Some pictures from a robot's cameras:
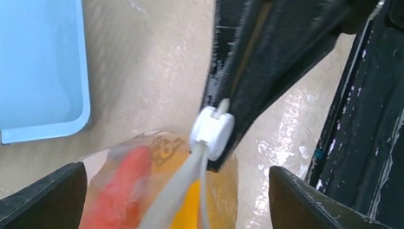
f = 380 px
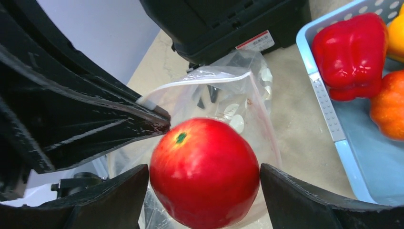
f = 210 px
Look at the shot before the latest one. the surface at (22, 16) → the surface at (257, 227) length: 12.3 inches
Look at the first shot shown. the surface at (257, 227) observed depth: 14.5 inches
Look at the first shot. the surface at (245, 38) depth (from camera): 4.5 inches
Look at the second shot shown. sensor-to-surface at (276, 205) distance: 4.4 inches
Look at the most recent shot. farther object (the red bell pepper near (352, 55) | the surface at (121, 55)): the surface at (121, 55)
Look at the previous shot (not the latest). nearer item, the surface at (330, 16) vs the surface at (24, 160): the surface at (330, 16)
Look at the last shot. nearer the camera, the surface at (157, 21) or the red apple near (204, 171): the red apple near (204, 171)
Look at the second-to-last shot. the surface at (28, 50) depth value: 14.3 inches
